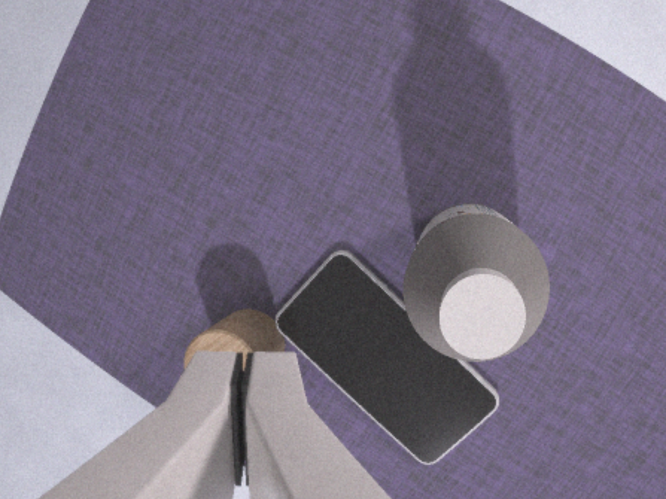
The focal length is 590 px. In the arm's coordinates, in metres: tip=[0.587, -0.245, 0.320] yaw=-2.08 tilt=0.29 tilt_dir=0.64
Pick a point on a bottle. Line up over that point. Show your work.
Bottle: at (477, 294)
Spot straight below the gripper: (381, 252)
Error right in the picture ≈ 0.051 m
Error up in the picture ≈ 0.008 m (measured parallel to the ground, though from here the point appears below the landing spot)
Picture right, in the arm's axes = (cos(yaw), sin(yaw)) = (cos(-2.08), sin(-2.08)) = (-0.487, -0.873)
Picture up, in the arm's axes = (-sin(yaw), cos(yaw)) = (0.873, -0.487)
Move = error right × picture right + error up × picture up = 0.051 × (-0.487, -0.873) + 0.008 × (0.873, -0.487) = (-0.018, -0.048) m
New position = tip + move = (0.587, -0.245) + (-0.018, -0.048) = (0.569, -0.293) m
Length of the move = √((-0.018)² + (-0.048)²) = 0.051 m
Lined up before the move (within 0.02 m)? 0.051 ≥ 0.02, so no
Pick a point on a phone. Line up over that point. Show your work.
Phone: at (385, 359)
Spot straight below the gripper: (381, 252)
Error right in the picture ≈ 0.005 m
Error up in the picture ≈ -0.066 m
Picture right, in the arm's axes = (cos(yaw), sin(yaw)) = (cos(-2.08), sin(-2.08)) = (-0.487, -0.873)
Picture up, in the arm's axes = (-sin(yaw), cos(yaw)) = (0.873, -0.487)
Move = error right × picture right + error up × picture up = 0.005 × (-0.487, -0.873) + (-0.066) × (0.873, -0.487) = (-0.060, 0.028) m
New position = tip + move = (0.587, -0.245) + (-0.060, 0.028) = (0.527, -0.217) m
Length of the move = √((-0.060)² + 0.028²) = 0.066 m
Lined up before the move (within 0.02 m)? 0.066 ≥ 0.02, so no
